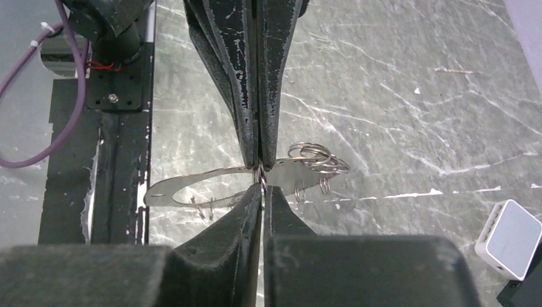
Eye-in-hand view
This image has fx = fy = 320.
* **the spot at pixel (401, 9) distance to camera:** 608 millimetres
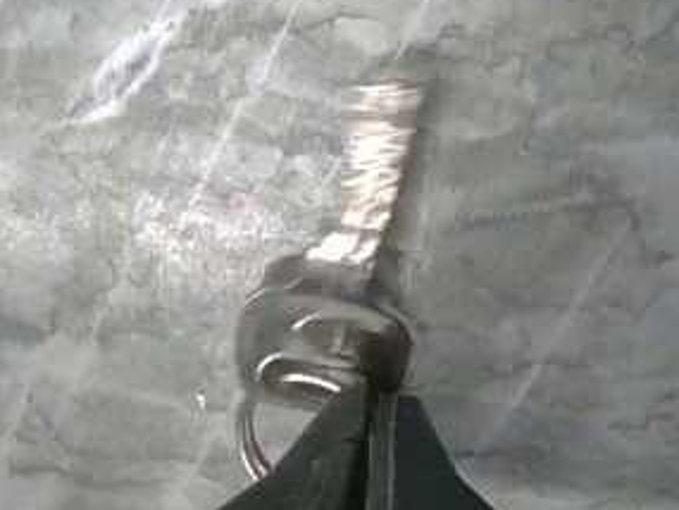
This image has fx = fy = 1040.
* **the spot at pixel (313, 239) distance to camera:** 145 millimetres
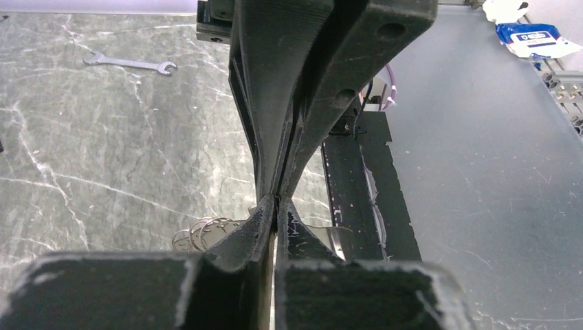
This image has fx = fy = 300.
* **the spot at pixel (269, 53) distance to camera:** 89 millimetres
